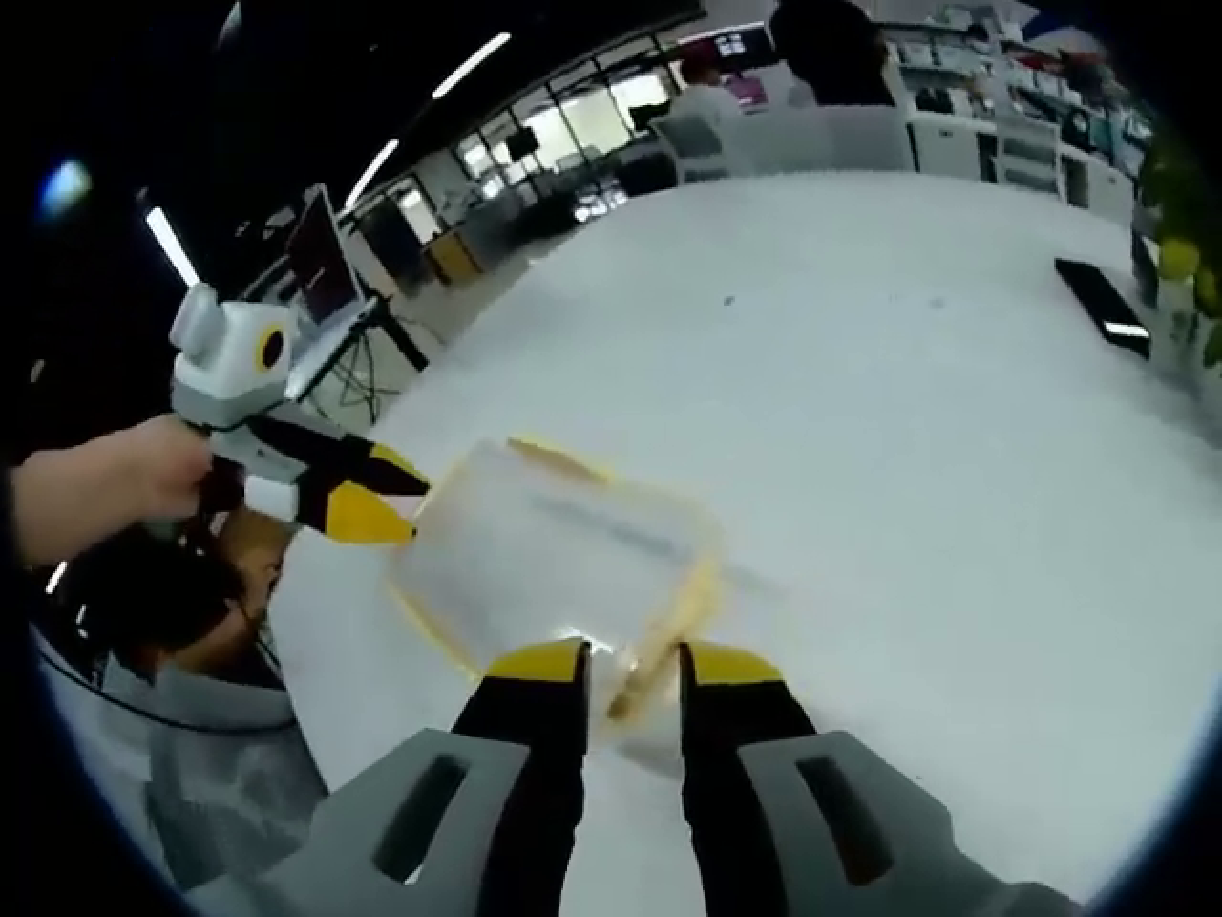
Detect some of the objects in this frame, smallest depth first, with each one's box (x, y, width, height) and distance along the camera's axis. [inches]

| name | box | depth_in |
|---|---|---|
| computer monitor | [286, 185, 75, 140] | 20.7 |
| white office chair | [722, 107, 112, 69] | 26.0 |
| computer monitor | [506, 128, 34, 34] | 134.2 |

